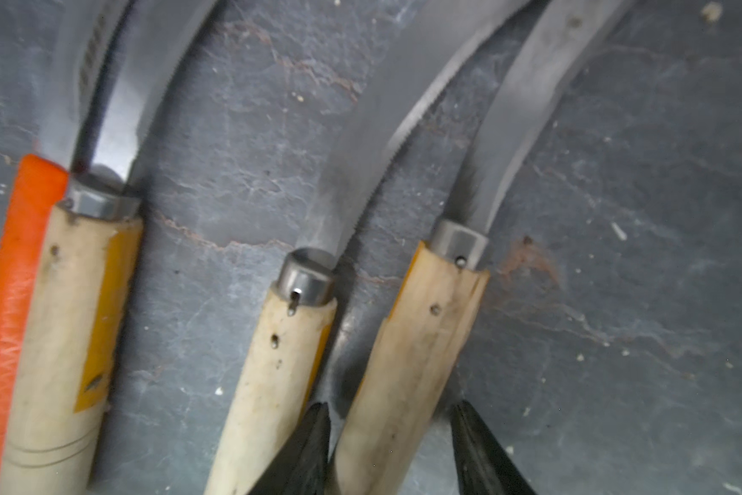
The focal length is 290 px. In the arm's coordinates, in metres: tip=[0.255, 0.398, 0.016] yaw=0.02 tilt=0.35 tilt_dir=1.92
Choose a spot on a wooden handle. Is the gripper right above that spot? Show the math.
Wooden handle: at (423, 336)
Spot straight below the gripper: (393, 418)
Offset right in the image ≈ 0.009 m
Offset up in the image ≈ 0.034 m
Image right, in the arm's axes = (cos(yaw), sin(yaw)) = (cos(0.02), sin(0.02)) = (1.000, 0.020)
Image up, in the arm's axes = (-sin(yaw), cos(yaw)) = (-0.020, 1.000)
Move = offset right × image right + offset up × image up = 0.009 × (1.000, 0.020) + 0.034 × (-0.020, 1.000) = (0.008, 0.034) m
New position = tip + move = (0.255, 0.398) + (0.008, 0.034) = (0.263, 0.432) m
Length of the move = √(0.008² + 0.034²) = 0.035 m
Lined up (within 0.02 m)? 0.035 ≥ 0.02, so no
